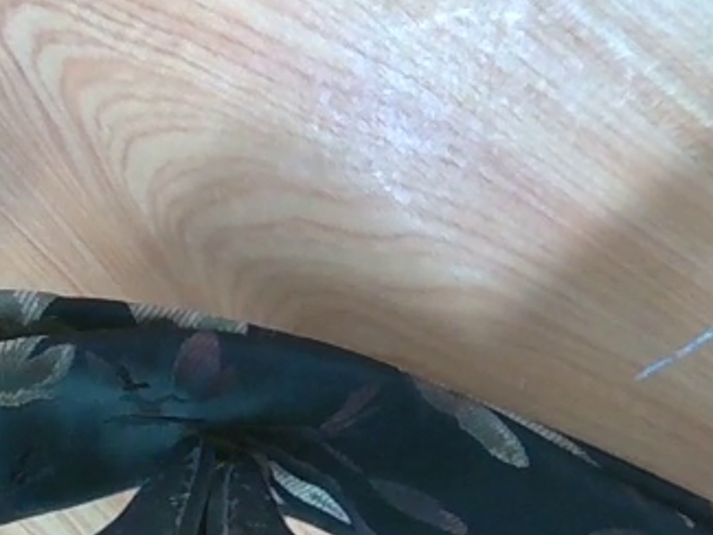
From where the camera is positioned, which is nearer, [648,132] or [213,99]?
[648,132]

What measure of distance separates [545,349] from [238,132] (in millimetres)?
61

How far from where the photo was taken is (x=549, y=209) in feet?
0.465

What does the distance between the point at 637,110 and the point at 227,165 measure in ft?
0.215

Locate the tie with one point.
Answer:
(58,380)

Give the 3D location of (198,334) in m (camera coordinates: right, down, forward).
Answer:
(-0.023, 0.010, 0.136)

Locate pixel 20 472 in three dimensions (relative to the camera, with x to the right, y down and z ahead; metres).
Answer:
(-0.045, 0.028, 0.121)

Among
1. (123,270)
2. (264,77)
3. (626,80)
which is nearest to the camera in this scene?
(626,80)

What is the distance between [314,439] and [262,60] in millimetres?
61

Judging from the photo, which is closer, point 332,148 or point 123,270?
point 332,148

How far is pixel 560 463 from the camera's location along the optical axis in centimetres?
14.3

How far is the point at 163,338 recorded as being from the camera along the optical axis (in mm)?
132

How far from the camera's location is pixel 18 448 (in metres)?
0.120

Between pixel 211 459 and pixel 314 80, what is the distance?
2.41 inches

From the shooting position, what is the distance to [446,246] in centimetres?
14.9

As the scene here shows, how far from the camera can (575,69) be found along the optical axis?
13.5 cm

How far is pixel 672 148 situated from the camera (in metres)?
0.133

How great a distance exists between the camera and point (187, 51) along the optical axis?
15.7 centimetres
